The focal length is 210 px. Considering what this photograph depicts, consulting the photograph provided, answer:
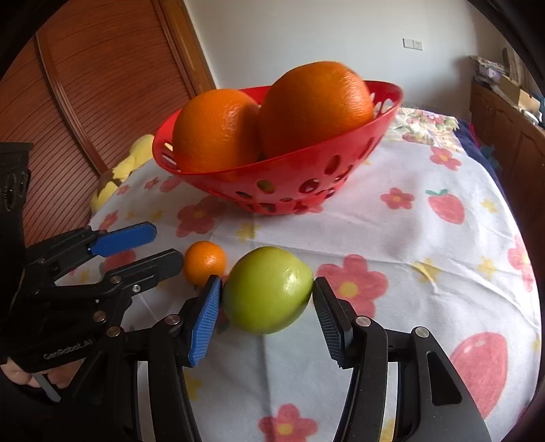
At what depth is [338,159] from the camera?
4.41 inches

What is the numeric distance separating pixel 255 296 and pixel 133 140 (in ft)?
3.221

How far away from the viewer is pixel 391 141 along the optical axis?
243 millimetres

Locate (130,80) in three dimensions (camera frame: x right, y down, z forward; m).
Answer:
(-0.626, -0.665, 0.632)

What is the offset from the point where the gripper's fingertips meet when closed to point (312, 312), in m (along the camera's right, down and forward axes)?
(0.030, 0.024, 0.003)

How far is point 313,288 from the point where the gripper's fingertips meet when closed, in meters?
0.030

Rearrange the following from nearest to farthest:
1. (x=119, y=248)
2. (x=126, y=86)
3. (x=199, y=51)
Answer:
1. (x=119, y=248)
2. (x=126, y=86)
3. (x=199, y=51)

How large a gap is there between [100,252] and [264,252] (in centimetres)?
13.0

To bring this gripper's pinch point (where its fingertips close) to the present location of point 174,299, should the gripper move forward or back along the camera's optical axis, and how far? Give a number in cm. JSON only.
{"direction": "forward", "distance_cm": 3.5}

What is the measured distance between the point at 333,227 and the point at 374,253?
4.3 centimetres

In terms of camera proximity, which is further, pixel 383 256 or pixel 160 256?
pixel 383 256

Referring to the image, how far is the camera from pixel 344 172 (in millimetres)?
137

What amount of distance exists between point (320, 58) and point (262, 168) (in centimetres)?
191.1

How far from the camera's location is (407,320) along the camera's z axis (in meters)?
0.107

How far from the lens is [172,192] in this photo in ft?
0.946

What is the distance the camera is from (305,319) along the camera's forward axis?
0.429 feet

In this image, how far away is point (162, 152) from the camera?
17.1 cm

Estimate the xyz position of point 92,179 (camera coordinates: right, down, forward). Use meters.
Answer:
(-0.725, -0.188, 0.634)

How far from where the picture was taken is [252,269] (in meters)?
0.106

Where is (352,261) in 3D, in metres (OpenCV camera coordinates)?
(0.066, 0.028, 0.150)

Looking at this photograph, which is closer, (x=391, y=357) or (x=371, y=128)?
(x=391, y=357)

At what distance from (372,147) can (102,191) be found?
0.689m

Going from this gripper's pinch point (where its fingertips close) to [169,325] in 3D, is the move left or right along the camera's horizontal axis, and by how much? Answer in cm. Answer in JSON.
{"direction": "left", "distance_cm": 4.0}

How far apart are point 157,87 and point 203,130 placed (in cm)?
104.3

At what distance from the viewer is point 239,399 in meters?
0.100

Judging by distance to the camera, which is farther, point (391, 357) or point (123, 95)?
point (123, 95)

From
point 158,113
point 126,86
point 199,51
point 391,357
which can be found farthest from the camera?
point 199,51
